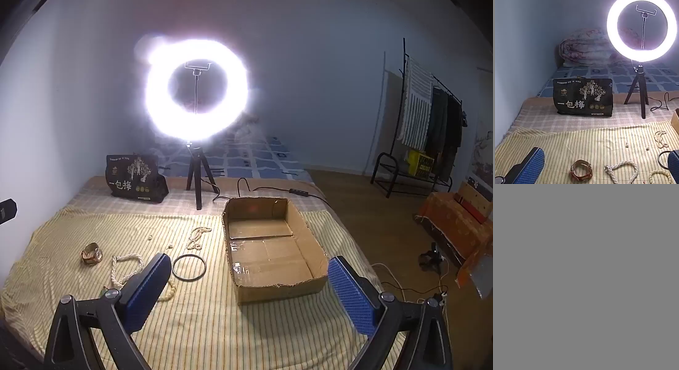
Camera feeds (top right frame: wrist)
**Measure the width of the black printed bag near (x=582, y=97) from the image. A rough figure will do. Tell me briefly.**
15 cm or so.

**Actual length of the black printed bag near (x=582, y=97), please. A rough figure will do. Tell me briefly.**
Approximately 24 cm.

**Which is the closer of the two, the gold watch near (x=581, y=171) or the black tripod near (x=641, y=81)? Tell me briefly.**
The gold watch, I think.

